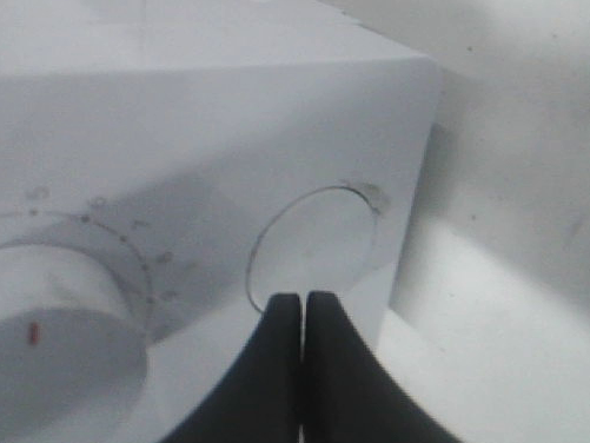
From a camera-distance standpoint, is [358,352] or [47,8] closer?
[358,352]

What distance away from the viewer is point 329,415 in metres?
0.08

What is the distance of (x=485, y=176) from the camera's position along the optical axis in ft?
0.48

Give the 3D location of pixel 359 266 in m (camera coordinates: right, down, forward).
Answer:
(0.016, 0.011, 0.145)

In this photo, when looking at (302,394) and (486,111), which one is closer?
(302,394)

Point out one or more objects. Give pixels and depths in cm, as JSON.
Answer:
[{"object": "red-marked dial", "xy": [32, 354], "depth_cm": 8.9}, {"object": "flush round button", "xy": [313, 243], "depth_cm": 13.3}]

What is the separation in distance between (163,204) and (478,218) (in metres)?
0.08

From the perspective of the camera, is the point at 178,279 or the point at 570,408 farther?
the point at 570,408

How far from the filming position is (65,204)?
9.7cm

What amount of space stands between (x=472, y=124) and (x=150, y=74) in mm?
85

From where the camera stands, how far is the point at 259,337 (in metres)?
0.10

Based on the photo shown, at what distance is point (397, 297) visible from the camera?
18.5 centimetres

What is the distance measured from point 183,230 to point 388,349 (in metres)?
0.10

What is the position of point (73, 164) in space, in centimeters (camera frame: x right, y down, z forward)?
(-3.5, -0.9, 9.5)

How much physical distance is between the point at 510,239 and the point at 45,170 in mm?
105

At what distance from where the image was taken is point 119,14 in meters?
0.13

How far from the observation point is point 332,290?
0.473 feet

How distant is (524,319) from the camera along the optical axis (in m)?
0.14
